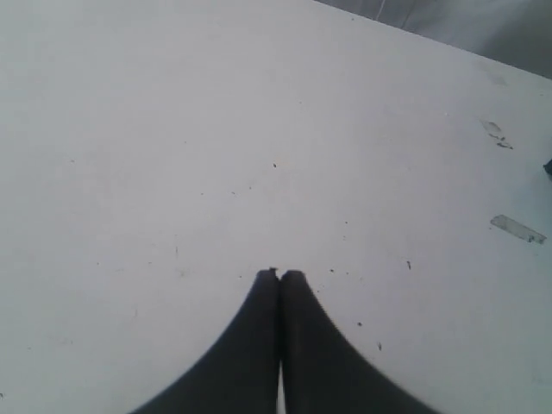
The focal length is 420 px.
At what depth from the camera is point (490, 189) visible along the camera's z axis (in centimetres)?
42.7

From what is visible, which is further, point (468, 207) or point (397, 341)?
point (468, 207)

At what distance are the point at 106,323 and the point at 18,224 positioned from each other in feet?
0.283

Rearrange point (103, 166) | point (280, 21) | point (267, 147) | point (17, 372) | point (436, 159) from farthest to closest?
point (280, 21), point (436, 159), point (267, 147), point (103, 166), point (17, 372)

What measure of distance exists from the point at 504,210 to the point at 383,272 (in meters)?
0.177

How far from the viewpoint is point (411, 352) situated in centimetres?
26.7

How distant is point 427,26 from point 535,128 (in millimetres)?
274

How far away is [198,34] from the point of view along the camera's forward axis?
0.506 m

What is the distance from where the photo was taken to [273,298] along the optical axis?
0.097 m

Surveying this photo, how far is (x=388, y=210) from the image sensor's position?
0.361m

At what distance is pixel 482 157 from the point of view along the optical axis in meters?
0.468

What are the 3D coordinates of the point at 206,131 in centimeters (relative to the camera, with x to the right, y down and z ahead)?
(-6.0, -5.0, 37.3)

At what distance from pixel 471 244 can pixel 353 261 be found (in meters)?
0.120

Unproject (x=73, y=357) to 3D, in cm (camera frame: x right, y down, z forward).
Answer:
(-9.9, 8.3, 21.1)

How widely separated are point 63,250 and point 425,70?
52.9 centimetres

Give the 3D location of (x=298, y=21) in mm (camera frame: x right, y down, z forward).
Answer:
(35, -241, 616)

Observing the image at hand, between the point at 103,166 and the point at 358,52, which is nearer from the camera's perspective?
the point at 103,166

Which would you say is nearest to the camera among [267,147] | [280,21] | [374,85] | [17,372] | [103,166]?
[17,372]

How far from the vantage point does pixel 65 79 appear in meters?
0.374

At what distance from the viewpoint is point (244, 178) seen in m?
0.341

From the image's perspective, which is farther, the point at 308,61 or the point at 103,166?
the point at 308,61

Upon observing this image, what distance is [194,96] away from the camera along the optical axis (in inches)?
16.06
